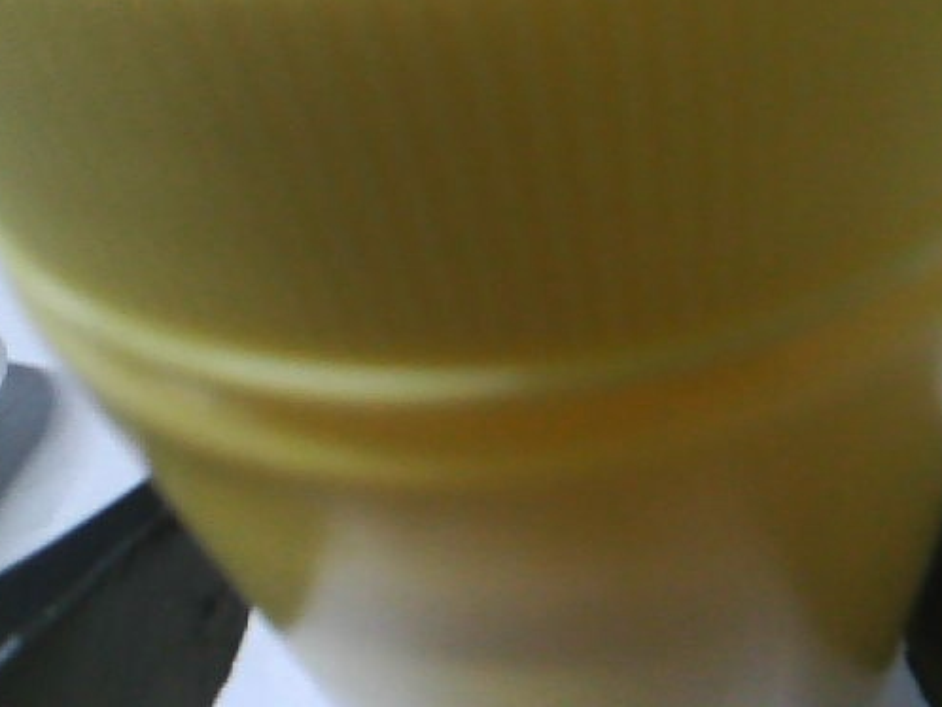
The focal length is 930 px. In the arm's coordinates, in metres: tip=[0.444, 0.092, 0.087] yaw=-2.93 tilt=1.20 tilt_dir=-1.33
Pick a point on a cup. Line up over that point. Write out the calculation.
Cup: pixel (521, 195)
Going straight down, the gripper lands at: (595, 486)
Gap right in the image: about -0.005 m
Gap up in the image: about 0.014 m
Image right, in the arm's axes = (cos(yaw), sin(yaw)) = (cos(-2.93), sin(-2.93)) = (-0.978, -0.210)
Image up, in the arm's axes = (-sin(yaw), cos(yaw)) = (0.210, -0.978)
Move = gap right * image right + gap up * image up = -0.005 * (-0.978, -0.210) + 0.014 * (0.210, -0.978) = (0.008, -0.013) m
Goal = tip + move = (0.444, 0.092) + (0.008, -0.013) = (0.452, 0.079) m
Distance to move = sqrt(0.008^2 + (-0.013)^2) = 0.015 m
Already lined up (within 0.02 m)? 0.015 < 0.02, so yes
